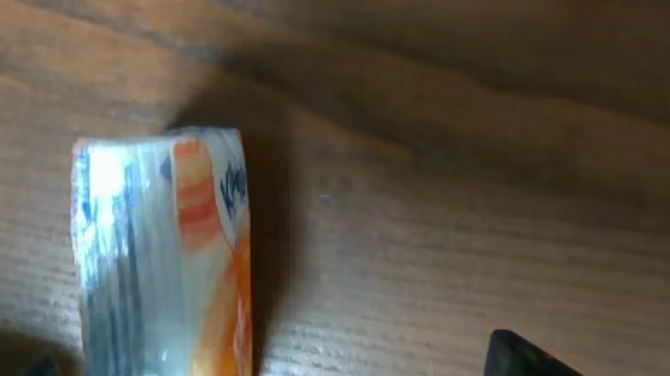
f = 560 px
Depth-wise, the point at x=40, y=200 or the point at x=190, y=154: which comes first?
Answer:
The point at x=190, y=154
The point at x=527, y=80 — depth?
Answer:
140 mm
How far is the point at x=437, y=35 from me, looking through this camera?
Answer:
139 mm
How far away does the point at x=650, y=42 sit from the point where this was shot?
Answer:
139 mm
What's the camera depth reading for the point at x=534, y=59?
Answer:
139 mm
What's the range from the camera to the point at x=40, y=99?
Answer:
140 mm
